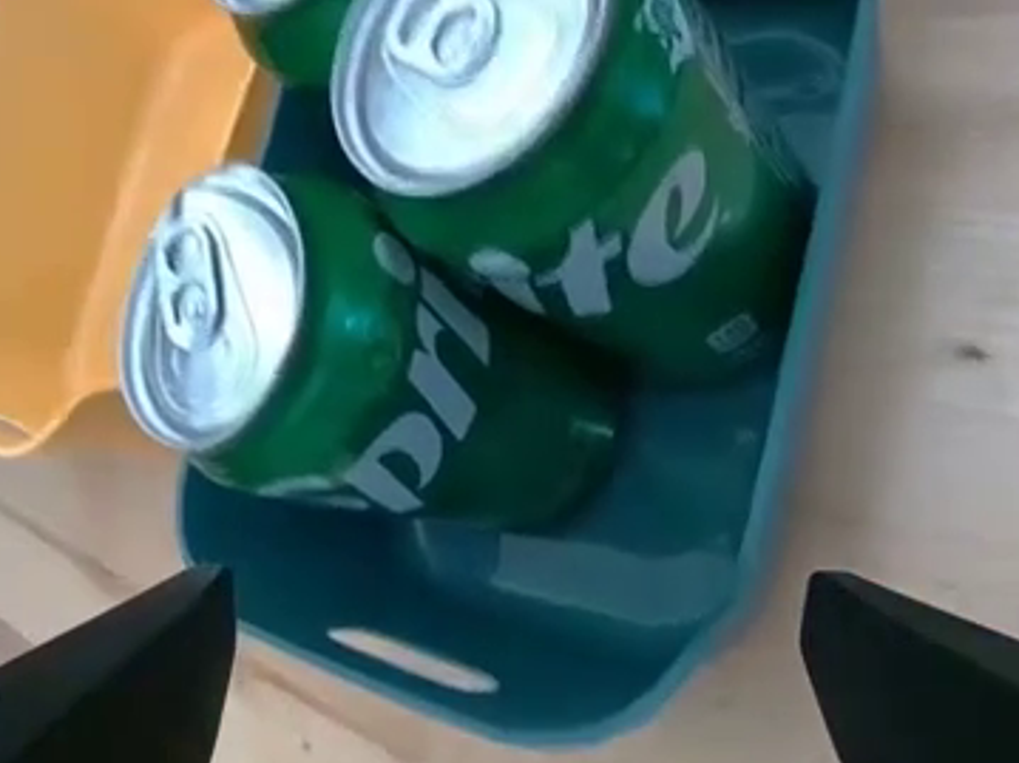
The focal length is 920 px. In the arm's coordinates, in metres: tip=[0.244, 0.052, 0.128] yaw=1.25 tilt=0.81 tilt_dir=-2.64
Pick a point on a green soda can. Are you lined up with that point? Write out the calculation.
Green soda can: pixel (359, 390)
Going straight down, the gripper lands at: (756, 588)
Gap right in the picture ≈ -0.054 m
Gap up in the picture ≈ 0.037 m
Picture right, in the arm's axes = (cos(yaw), sin(yaw)) = (cos(1.25), sin(1.25)) = (0.315, 0.949)
Picture up, in the arm's axes = (-sin(yaw), cos(yaw)) = (-0.949, 0.315)
Move = gap right · picture right + gap up · picture up = -0.054 · (0.315, 0.949) + 0.037 · (-0.949, 0.315) = (-0.052, -0.040) m
Target = tip + move = (0.244, 0.052) + (-0.052, -0.040) = (0.192, 0.012) m
Length of the move = √((-0.052)² + (-0.040)²) = 0.066 m
Lined up (within 0.02 m)? 0.066 ≥ 0.02, so no
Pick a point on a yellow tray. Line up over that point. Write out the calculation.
Yellow tray: pixel (112, 100)
Going straight down, the gripper lands at: (756, 588)
Gap right in the picture ≈ -0.280 m
Gap up in the picture ≈ 0.208 m
Picture right, in the arm's axes = (cos(yaw), sin(yaw)) = (cos(1.25), sin(1.25)) = (0.315, 0.949)
Picture up, in the arm's axes = (-sin(yaw), cos(yaw)) = (-0.949, 0.315)
Move = gap right · picture right + gap up · picture up = -0.280 · (0.315, 0.949) + 0.208 · (-0.949, 0.315) = (-0.286, -0.200) m
Target = tip + move = (0.244, 0.052) + (-0.286, -0.200) = (-0.042, -0.148) m
Length of the move = √((-0.286)² + (-0.200)²) = 0.349 m
Already lined up (within 0.02 m)? 0.349 ≥ 0.02, so no
